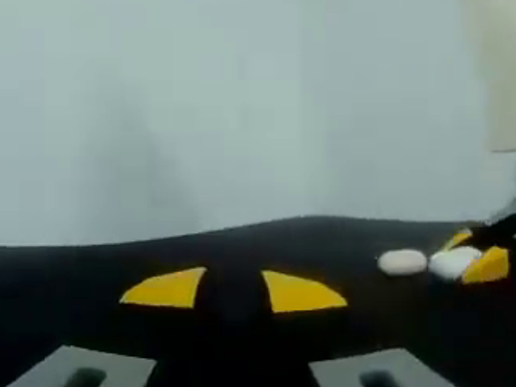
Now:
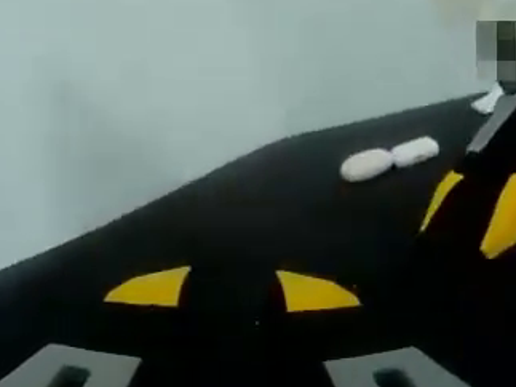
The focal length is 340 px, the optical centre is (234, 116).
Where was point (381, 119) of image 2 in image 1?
[414, 223]
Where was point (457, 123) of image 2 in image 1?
hidden
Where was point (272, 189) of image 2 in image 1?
[309, 261]
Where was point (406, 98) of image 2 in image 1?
[442, 210]
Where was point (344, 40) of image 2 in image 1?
[401, 141]
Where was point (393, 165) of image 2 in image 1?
[427, 268]
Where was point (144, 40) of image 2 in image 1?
[222, 84]
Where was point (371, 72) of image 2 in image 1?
[417, 177]
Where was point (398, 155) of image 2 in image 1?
[434, 260]
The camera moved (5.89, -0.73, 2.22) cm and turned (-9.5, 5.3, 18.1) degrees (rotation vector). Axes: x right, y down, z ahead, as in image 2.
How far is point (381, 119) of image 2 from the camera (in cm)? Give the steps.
Match in image 1: (414, 223)
Lens distortion: too large to triangulate
Depth ≈ 69.5 cm
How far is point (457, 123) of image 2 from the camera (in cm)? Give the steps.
Match in image 1: hidden, so can't triangulate
Depth ≈ 42.8 cm
